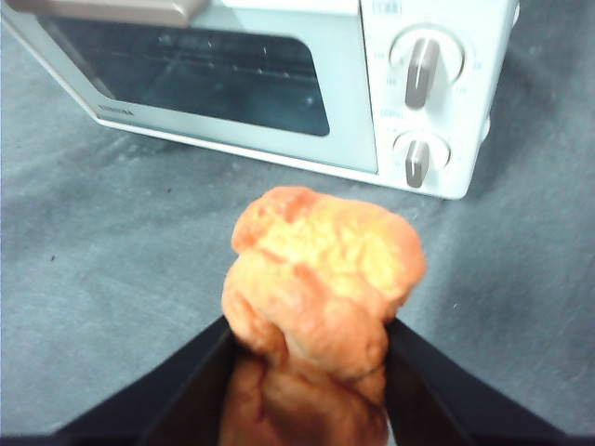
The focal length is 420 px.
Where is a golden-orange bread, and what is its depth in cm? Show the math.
Position in the image: (325, 269)
Opposite edges: (223, 310), (386, 337)
Size in the image = sqrt((386 - 223)**2 + (337 - 310)**2) = 165 px
Actual size ~ 4.3 cm
Depth = focal length * actual size / size in the image = 420 * 4.3 / 165 = 10.9 cm
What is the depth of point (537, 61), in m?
0.388
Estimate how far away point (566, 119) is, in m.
0.354
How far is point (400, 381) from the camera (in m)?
0.097
